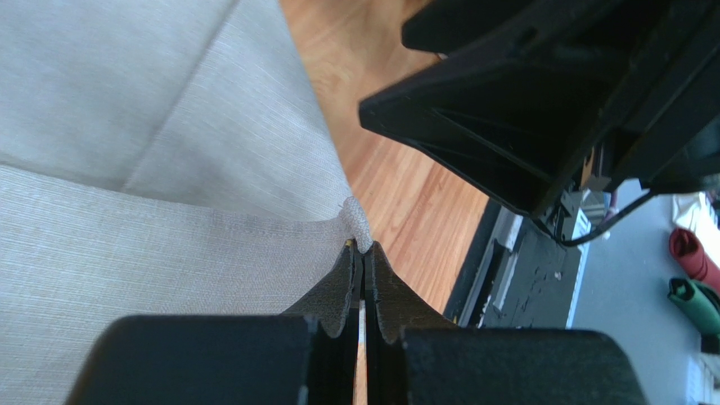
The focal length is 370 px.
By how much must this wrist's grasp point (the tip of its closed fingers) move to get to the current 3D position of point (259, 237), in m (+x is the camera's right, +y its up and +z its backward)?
(-0.056, 0.002, -0.045)

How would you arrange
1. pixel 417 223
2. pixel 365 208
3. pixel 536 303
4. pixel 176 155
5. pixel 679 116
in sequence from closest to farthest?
1. pixel 679 116
2. pixel 176 155
3. pixel 365 208
4. pixel 417 223
5. pixel 536 303

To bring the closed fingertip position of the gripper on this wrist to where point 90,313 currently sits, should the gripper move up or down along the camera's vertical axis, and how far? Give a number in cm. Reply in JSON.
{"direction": "down", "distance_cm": 2.6}

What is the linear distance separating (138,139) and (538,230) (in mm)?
346

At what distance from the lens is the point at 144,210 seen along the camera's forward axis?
0.552ft

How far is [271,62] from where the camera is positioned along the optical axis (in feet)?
0.693

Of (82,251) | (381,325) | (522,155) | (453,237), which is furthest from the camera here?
(453,237)

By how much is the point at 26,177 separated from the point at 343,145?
0.161m

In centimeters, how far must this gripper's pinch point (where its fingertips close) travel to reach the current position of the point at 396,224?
11.8

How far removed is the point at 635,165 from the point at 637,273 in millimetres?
478

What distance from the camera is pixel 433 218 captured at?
0.286 m

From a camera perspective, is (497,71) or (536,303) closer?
(497,71)

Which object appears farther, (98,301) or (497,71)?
(98,301)

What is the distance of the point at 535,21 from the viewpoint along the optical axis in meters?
0.088

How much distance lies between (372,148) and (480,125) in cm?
14.0

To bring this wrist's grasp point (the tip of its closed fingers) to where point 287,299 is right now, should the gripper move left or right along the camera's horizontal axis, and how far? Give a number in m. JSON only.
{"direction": "left", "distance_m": 0.041}

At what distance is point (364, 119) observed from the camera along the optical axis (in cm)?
14.9

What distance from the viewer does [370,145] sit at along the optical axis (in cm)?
26.0

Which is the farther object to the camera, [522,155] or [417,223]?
[417,223]

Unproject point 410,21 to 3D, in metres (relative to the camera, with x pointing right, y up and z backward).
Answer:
(0.021, 0.085, -0.167)

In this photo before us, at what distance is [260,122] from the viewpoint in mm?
205

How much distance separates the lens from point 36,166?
15.3 centimetres

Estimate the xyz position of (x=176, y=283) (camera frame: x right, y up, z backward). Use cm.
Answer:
(-8.8, -3.7, -17.1)

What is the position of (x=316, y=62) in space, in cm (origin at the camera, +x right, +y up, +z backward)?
(-3.2, 9.5, -24.3)

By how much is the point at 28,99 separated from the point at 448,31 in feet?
0.605

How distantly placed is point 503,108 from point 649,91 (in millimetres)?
43

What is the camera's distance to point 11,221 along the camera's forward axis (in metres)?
0.143
